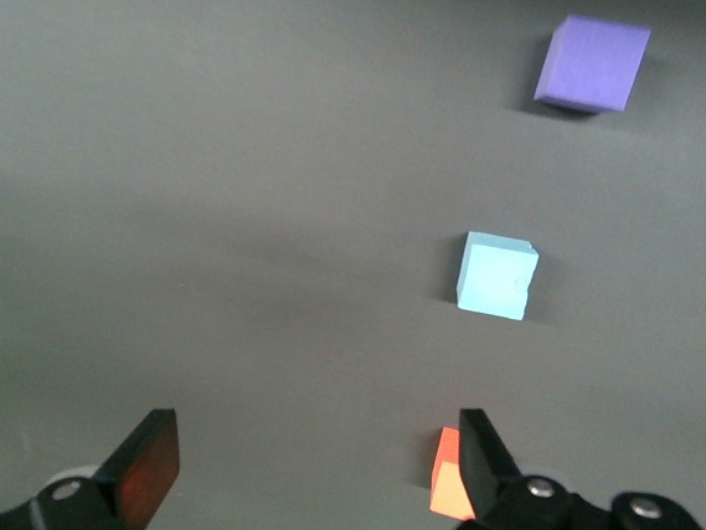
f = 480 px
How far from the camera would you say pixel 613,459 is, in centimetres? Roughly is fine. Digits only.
51
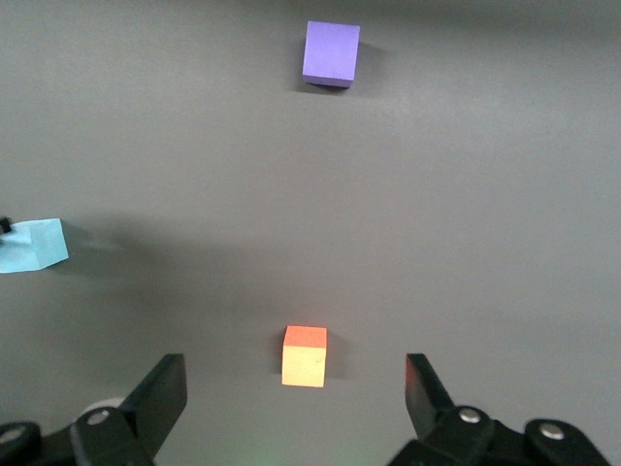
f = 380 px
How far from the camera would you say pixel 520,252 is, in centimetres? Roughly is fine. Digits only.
54
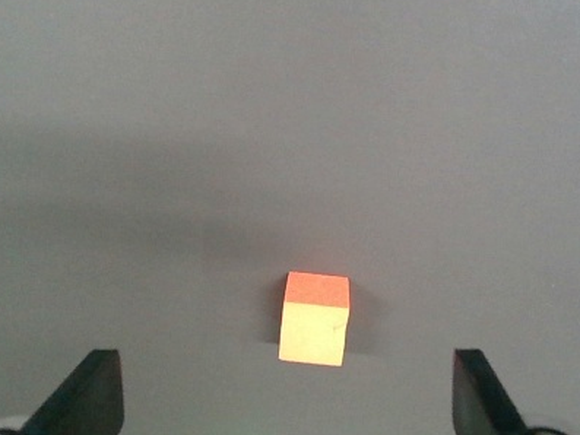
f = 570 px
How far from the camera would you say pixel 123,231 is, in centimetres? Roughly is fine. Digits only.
57
